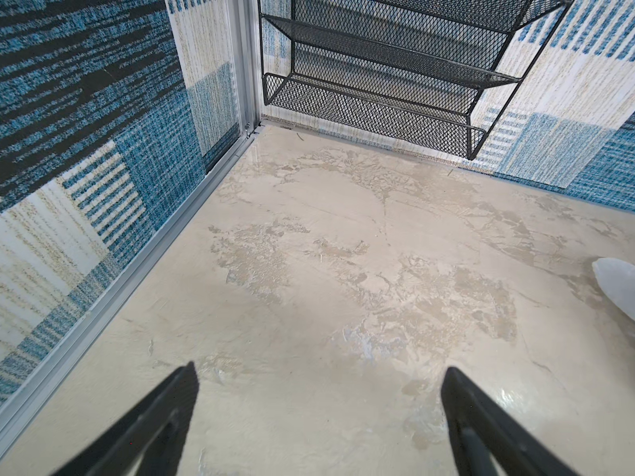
<question>What's the additional depth of the point at (283, 76) compared with the point at (173, 287)?
A: 15.8 cm B: 31.3 cm</question>
<answer>A: 15.8 cm</answer>
<question>What's the additional depth of the point at (92, 185) compared with the point at (16, 431)?
A: 14.6 cm B: 59.6 cm C: 29.5 cm D: 7.2 cm</question>
<answer>D: 7.2 cm</answer>
<question>Estimate how far the point at (342, 350) lies from the point at (283, 76) in the physical scene.
A: 42.6 cm B: 77.2 cm C: 140.0 cm</question>
<answer>A: 42.6 cm</answer>
